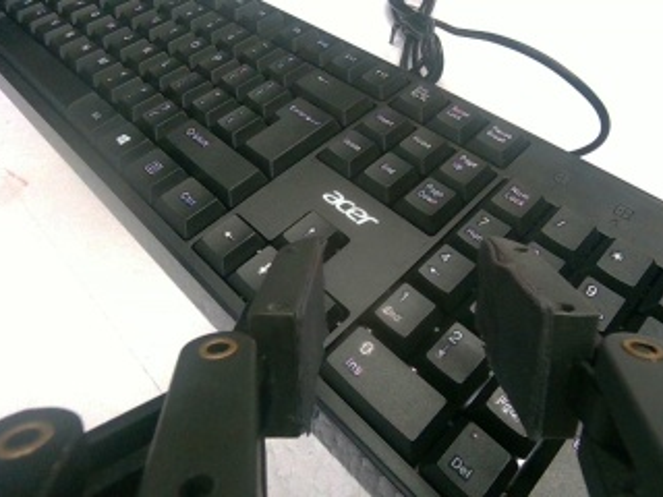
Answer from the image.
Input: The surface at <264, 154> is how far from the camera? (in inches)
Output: 6.7 in
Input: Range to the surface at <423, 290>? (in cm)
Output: 13.4 cm
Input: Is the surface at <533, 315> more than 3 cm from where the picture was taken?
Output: Yes
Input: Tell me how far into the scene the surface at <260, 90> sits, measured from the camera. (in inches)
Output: 7.6 in
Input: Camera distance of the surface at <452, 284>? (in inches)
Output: 5.2 in
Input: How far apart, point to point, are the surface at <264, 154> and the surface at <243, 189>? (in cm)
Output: 1.7 cm
